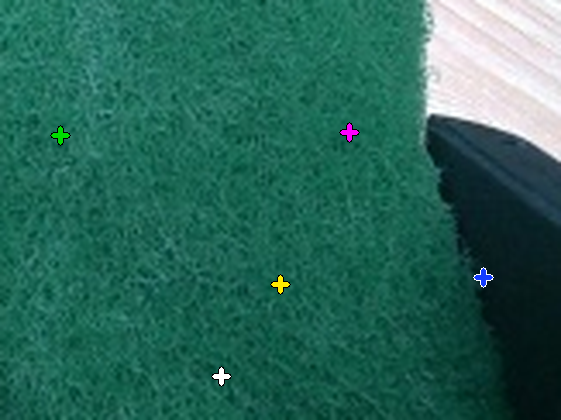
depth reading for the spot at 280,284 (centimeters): 8.0
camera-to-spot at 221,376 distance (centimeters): 7.7
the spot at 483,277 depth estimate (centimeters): 8.8
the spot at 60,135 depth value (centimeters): 7.7
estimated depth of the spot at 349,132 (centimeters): 8.4
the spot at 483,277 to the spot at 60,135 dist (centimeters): 4.8
